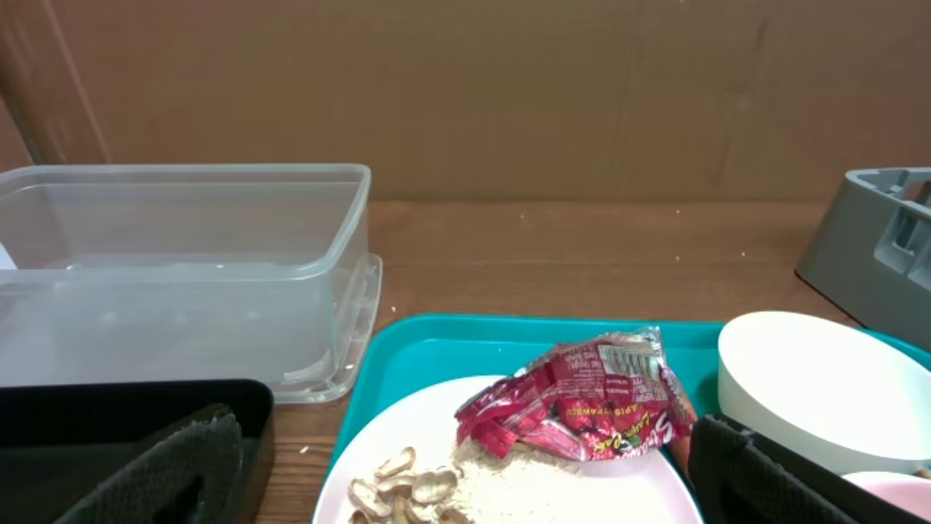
[request] Which way to the pink bowl at (904,489) from the tool tip, left or right?
(A) right
(B) left
[reply] A
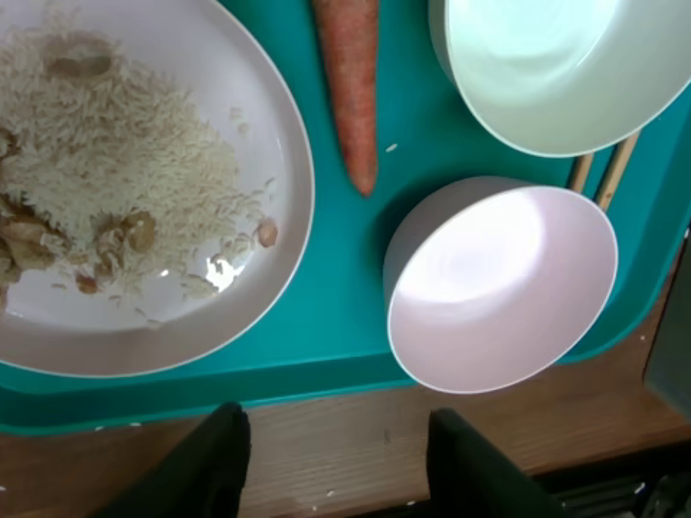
[request] Which way to the white plate at (65,333) from the tool tip, left or right?
(A) left
(B) right
[reply] A
